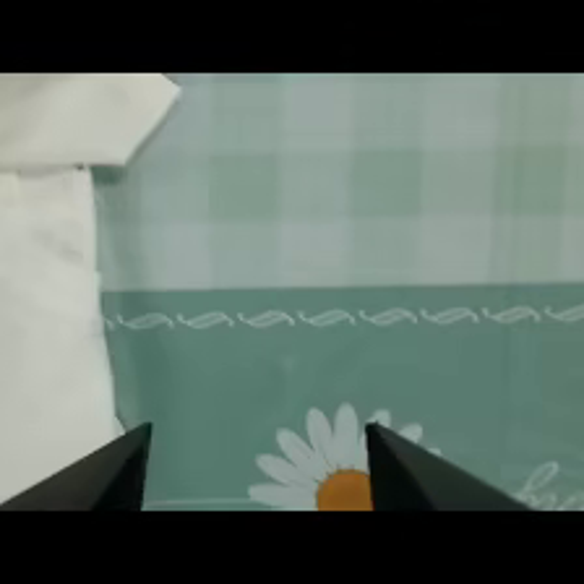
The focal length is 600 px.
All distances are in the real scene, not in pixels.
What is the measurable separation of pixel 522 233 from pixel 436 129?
75 mm

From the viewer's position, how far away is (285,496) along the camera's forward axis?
0.360 m

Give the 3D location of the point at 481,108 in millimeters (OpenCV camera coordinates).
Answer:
(124, -119, 328)

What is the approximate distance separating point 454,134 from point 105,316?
22.3cm

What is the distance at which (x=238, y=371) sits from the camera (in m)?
0.352

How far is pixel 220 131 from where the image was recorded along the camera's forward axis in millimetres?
339

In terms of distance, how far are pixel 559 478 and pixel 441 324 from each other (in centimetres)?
11.5

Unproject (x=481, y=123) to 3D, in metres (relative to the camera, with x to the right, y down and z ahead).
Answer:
(0.125, -0.111, 0.329)

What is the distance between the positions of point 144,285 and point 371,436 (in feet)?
0.653

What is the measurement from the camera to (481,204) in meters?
0.334

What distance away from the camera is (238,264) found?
34.6cm

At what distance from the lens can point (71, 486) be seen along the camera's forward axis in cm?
14.3

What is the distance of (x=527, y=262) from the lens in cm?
33.6

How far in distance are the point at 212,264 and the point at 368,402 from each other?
0.122 meters

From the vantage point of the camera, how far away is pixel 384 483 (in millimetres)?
177

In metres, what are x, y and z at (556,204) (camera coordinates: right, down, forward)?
(0.167, -0.067, 0.331)

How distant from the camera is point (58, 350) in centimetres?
35.4

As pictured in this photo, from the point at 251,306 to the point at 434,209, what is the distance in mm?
116
